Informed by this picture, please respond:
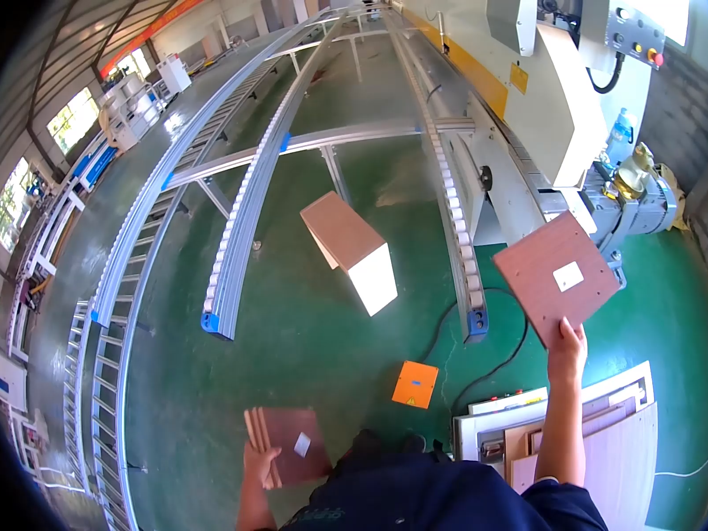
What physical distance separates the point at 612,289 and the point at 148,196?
2.02 meters

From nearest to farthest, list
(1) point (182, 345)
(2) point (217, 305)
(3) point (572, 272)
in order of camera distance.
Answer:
1. (3) point (572, 272)
2. (2) point (217, 305)
3. (1) point (182, 345)

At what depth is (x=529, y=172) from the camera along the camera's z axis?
665 millimetres

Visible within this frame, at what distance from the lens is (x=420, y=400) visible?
1.20m

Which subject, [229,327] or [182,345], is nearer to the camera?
[229,327]

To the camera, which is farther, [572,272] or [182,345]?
[182,345]

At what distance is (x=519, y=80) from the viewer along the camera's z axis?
0.56 meters

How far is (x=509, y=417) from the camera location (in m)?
0.57

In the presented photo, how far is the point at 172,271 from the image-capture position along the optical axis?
2.16 m

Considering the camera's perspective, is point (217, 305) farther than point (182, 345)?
No

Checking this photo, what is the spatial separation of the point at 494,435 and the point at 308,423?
1.721 ft

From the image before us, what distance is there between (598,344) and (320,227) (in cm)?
188.2

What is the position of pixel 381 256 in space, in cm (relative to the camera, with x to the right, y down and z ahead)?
(11.3, -3.8, 112.4)

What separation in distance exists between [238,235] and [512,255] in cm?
77.7

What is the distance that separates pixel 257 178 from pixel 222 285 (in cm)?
45.2

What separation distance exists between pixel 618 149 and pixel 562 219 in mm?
568

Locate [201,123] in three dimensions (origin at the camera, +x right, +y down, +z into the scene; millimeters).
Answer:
(-1183, -1046, 1608)

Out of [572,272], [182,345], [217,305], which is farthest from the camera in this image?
[182,345]

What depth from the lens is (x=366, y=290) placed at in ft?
4.01

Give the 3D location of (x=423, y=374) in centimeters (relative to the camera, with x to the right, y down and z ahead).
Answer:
(34.1, 55.6, 126.5)

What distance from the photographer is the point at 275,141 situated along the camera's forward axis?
1109mm

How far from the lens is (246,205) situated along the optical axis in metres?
0.88

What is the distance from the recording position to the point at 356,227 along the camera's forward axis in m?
1.19
